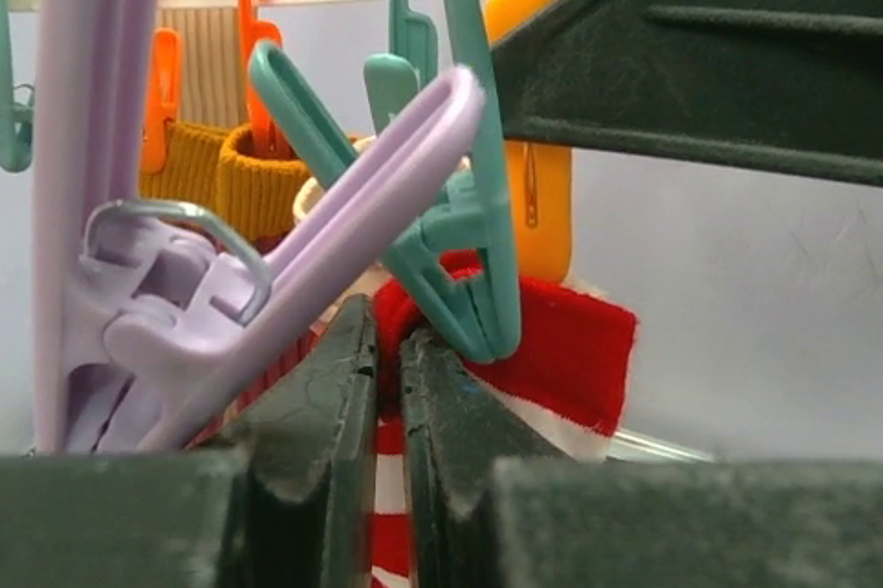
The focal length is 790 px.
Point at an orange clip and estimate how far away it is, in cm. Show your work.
Pixel: (165, 114)
Edge pixels: (156, 172), (169, 28)
Span in pixels = √((169 − 156)² + (172 − 28)²) = 145 px
Real span ≈ 5.7 cm
Depth = focal length × real span / span in pixels = 790 × 5.7 / 145 = 31.1 cm
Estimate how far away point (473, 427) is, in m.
0.086
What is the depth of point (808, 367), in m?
0.616
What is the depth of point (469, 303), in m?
0.125
